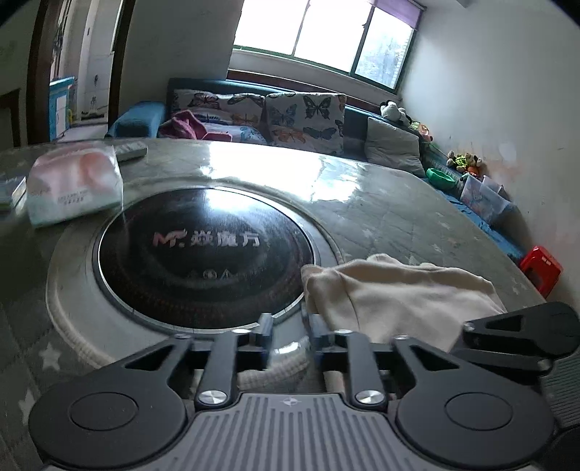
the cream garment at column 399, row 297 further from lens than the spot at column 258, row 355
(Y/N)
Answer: Y
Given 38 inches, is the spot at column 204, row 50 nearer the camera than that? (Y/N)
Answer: N
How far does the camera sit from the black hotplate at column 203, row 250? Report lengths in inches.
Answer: 9.9 inches
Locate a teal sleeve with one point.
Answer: not in this picture
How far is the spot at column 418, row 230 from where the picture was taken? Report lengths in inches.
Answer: 16.1 inches
